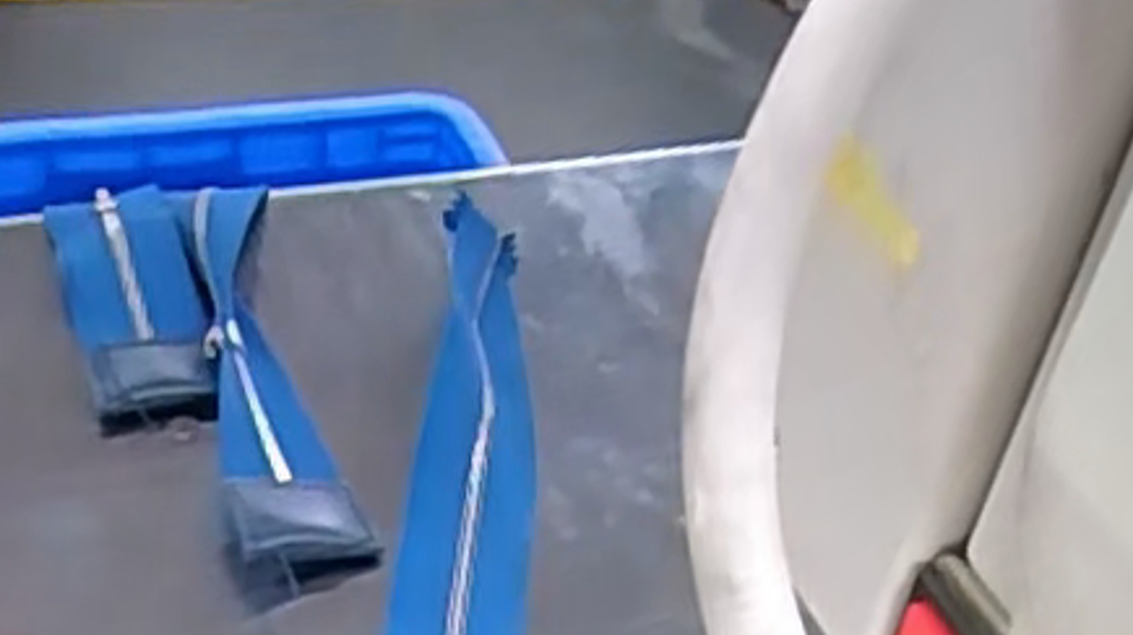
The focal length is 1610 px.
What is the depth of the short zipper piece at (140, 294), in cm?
44.1
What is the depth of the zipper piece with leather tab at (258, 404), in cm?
42.9
